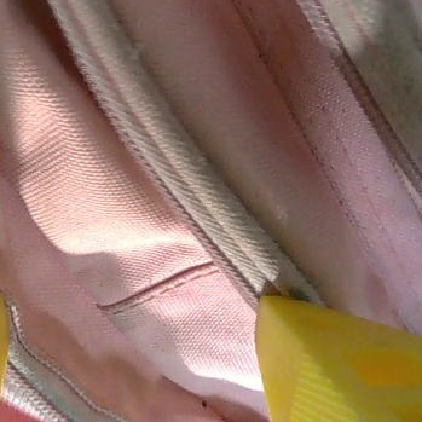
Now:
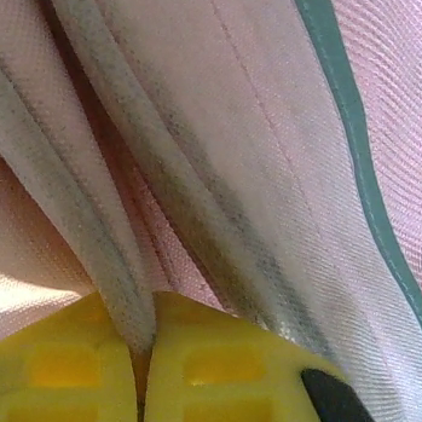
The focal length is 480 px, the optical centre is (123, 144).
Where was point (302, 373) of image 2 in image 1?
on the gripper
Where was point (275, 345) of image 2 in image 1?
on the gripper
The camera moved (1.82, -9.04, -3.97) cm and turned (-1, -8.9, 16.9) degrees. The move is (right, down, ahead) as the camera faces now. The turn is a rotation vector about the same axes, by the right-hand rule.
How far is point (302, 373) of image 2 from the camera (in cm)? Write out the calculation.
Match in image 1: it moves with the camera, so can't triangulate
Depth by eye ≈ 6.9 cm
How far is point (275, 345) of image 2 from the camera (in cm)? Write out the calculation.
Match in image 1: it moves with the camera, so can't triangulate
Depth by eye ≈ 7.5 cm
